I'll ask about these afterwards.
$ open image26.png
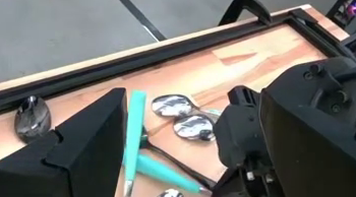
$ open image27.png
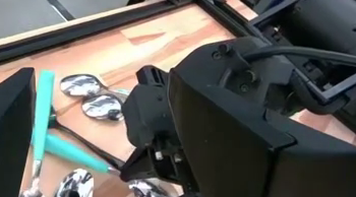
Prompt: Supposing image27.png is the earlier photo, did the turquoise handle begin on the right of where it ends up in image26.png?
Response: No.

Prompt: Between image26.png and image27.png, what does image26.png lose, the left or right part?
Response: Right.

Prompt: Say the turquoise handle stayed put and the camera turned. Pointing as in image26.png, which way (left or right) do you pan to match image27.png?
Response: Right.

